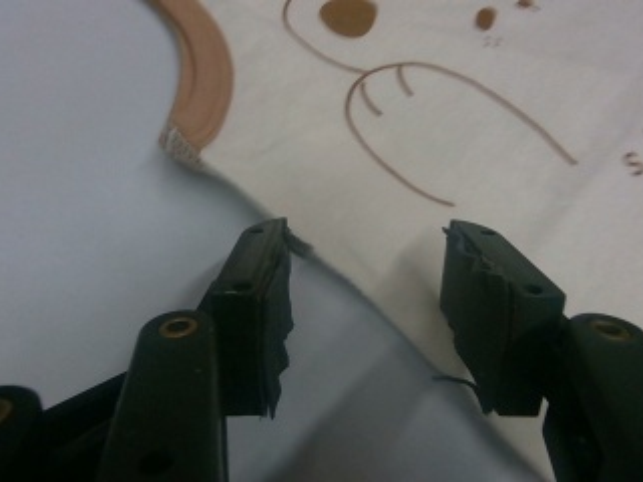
Find the depth of the point at [304, 63]. [cm] Tell me briefly.
14.7 centimeters.

What's the 3D distance the point at [256, 111] to the point at [499, 199] in cm? Tell me briefly.
7.8 centimeters or so.

Can you tell me which is farther away, the point at [256, 111] or the point at [625, 368]? Tell me briefly.
I'd go with the point at [256, 111].

Depth-wise, which is further back, the point at [209, 324] or the point at [499, 199]? Tell me briefly.
The point at [499, 199] is further.

What's the depth of the point at [37, 101] in this frame in cm? Tell me briefly.
I'd say 13.6 centimeters.

